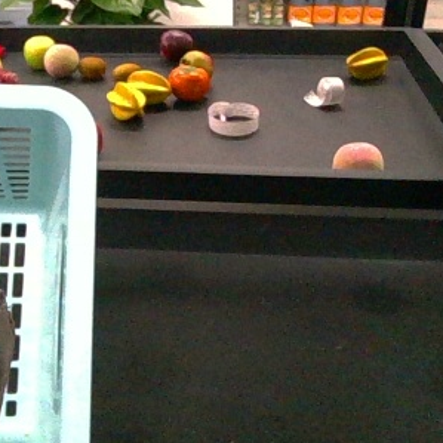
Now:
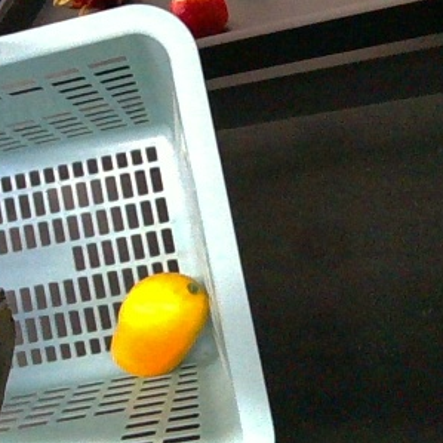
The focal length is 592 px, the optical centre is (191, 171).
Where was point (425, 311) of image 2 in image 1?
[231, 439]
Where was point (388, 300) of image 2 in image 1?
[201, 424]
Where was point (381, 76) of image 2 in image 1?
[227, 228]
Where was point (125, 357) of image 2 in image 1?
out of view
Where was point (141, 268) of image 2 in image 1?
out of view
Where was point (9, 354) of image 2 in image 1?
on the gripper
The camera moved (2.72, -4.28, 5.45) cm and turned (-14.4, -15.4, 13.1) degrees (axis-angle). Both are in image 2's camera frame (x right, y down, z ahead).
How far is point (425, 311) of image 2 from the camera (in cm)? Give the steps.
Same point in image 1: (231, 439)
Lens distortion: small
Corrected for the turn = (231, 439) rotated by (14.4, 15.4, -13.1) degrees = (432, 253)
Disparity in y = 253 - 311 = -58 px
Pixels from centre = 253 - 171 = 82 px
Depth = (focal length × move down - pixels from centre × move ahead) / disparity = (592 × (-4.28) - 82 × 5.45) / (-58) = (-2533.76 - 446.9) / (-58) = -2980.66 / (-58) = 51.4 cm
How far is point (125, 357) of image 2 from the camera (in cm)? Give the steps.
Same point in image 1: out of view, so can't triangulate
Estimated depth ≈ 47.5 cm
